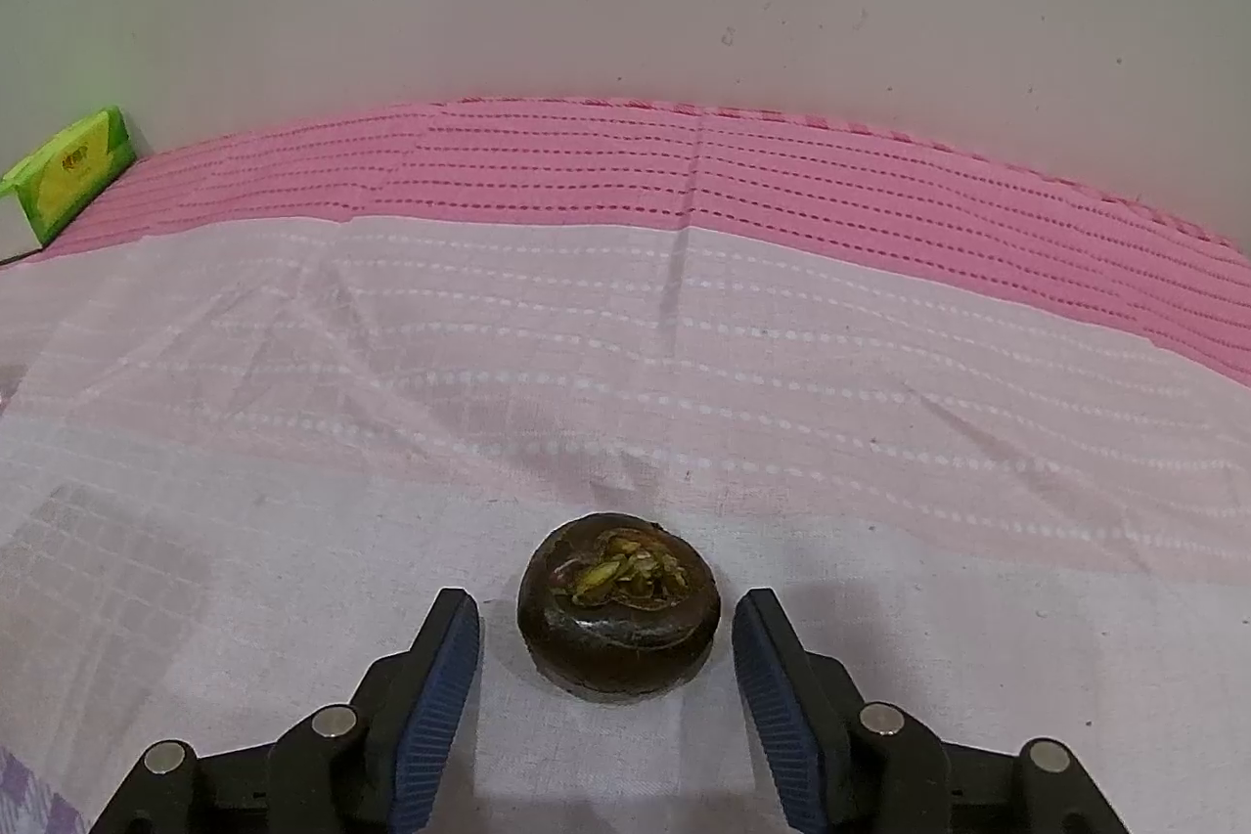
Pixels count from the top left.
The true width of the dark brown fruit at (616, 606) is 4 cm.
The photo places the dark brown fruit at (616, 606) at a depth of 11 cm.
